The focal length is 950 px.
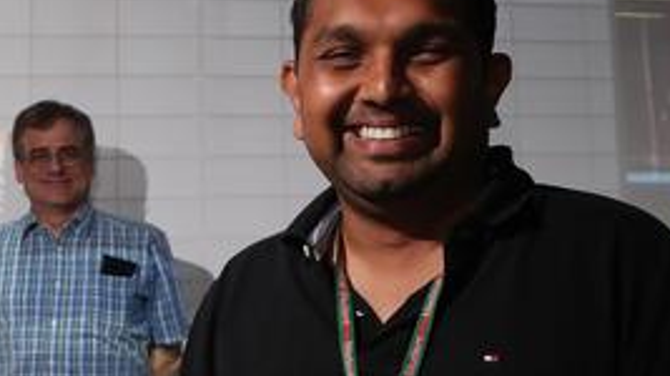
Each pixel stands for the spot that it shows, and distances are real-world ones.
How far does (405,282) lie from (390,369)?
9 centimetres

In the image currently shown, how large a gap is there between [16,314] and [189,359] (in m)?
1.56

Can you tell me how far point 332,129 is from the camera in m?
0.84

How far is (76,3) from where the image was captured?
2.83 m

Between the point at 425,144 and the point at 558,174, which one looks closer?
the point at 425,144

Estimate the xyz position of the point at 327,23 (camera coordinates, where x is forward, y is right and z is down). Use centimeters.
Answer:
(84, -1, -15)

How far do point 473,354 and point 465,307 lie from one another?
0.14ft

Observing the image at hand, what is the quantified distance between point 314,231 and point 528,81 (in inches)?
90.7

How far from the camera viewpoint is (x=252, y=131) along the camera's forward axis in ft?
9.64

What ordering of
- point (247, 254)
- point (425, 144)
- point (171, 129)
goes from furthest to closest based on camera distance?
point (171, 129) → point (247, 254) → point (425, 144)

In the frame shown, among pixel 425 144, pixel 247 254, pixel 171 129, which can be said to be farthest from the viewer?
pixel 171 129

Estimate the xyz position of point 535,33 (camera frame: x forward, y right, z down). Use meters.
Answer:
(3.15, 0.65, -0.50)

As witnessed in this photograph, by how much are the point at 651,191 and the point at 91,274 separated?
1.83 m

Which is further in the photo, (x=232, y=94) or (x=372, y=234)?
(x=232, y=94)

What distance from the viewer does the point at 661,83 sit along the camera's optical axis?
127 inches

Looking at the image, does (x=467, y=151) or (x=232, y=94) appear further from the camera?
(x=232, y=94)

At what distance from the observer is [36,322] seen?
234 centimetres

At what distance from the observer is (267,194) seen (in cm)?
293

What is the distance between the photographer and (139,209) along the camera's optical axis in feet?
9.28

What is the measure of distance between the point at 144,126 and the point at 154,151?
0.27ft

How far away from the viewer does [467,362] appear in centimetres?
79

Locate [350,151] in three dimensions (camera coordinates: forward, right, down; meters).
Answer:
(0.84, 0.01, -0.03)

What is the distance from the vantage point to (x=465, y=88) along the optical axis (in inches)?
32.9
